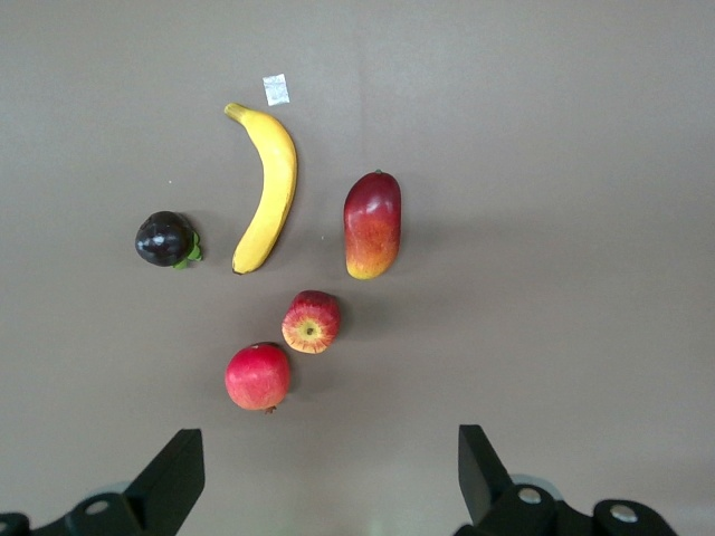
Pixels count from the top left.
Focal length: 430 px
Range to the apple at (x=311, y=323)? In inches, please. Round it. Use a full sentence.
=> The apple at (x=311, y=323) lies at roughly 19 in from the camera.
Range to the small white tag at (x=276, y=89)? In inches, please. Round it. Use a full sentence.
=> The small white tag at (x=276, y=89) lies at roughly 19 in from the camera.
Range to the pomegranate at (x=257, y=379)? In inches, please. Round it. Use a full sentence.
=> The pomegranate at (x=257, y=379) lies at roughly 20 in from the camera.
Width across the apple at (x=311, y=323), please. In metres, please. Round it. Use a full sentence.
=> A grasp on the apple at (x=311, y=323) requires a jaw opening of about 0.06 m.
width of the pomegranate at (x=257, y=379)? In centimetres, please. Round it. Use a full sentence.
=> The real width of the pomegranate at (x=257, y=379) is roughly 8 cm.
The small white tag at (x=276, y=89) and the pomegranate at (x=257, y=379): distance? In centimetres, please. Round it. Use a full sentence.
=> The straight-line distance between the small white tag at (x=276, y=89) and the pomegranate at (x=257, y=379) is 33 cm.
